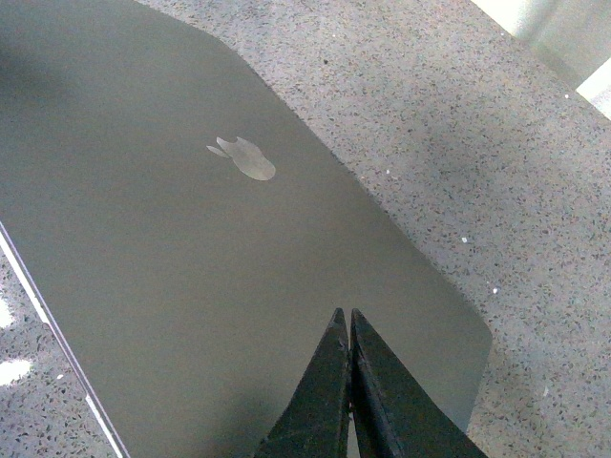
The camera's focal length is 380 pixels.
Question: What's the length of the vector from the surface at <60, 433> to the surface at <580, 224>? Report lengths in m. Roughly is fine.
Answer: About 0.37 m.

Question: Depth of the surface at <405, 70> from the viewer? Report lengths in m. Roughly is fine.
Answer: Looks like 0.33 m.

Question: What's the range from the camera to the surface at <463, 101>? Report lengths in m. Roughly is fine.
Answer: It's roughly 0.32 m from the lens.

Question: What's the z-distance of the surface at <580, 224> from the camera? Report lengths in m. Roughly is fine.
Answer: 0.28 m from the camera.

